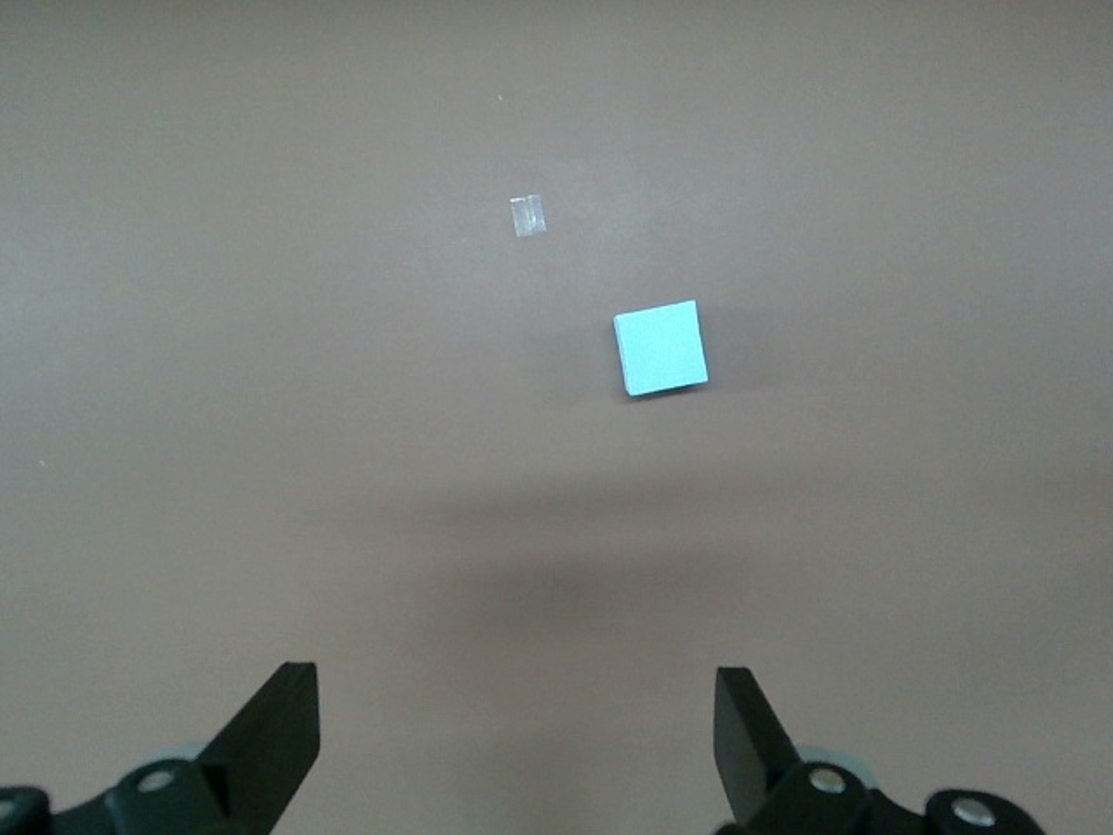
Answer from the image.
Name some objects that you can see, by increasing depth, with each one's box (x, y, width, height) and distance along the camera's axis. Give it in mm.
light blue cube: [614, 301, 94, 96]; 531 mm
clear tape piece: [510, 195, 36, 43]; 538 mm

